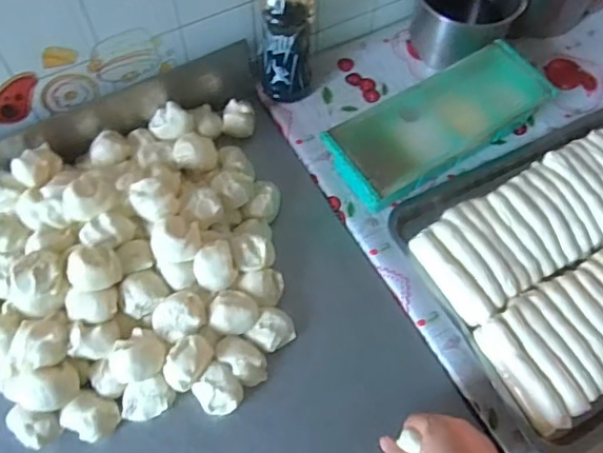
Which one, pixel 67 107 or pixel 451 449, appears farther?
pixel 67 107

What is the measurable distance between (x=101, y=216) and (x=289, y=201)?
23.8 cm

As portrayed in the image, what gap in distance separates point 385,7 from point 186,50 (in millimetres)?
318

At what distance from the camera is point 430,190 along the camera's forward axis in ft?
2.585

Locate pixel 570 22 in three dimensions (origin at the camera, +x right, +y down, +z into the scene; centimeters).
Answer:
(41.6, -31.5, 88.7)

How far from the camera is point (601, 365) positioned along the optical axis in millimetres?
621

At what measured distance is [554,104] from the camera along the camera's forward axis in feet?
2.786

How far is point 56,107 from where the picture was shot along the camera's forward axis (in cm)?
71.4

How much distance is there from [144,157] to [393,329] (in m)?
0.367

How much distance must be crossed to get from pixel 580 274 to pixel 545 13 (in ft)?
1.401

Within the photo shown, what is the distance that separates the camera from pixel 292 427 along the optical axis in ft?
2.061

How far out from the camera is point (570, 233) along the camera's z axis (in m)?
0.699

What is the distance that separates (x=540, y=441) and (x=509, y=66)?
1.555ft

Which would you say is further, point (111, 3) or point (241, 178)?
point (241, 178)

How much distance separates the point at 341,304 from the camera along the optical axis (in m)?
0.698

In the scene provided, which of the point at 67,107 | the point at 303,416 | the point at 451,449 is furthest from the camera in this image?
the point at 67,107

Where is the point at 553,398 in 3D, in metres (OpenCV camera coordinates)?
(0.258, 0.176, 0.604)

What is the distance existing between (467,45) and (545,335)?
0.414m

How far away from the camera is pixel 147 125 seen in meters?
0.769

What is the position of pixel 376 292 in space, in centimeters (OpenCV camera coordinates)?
(9.1, 8.0, 71.3)

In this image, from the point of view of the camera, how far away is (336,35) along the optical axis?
86.2 cm

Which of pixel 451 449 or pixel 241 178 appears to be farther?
pixel 241 178

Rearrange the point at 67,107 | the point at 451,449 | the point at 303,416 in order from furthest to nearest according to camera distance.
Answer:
1. the point at 67,107
2. the point at 303,416
3. the point at 451,449
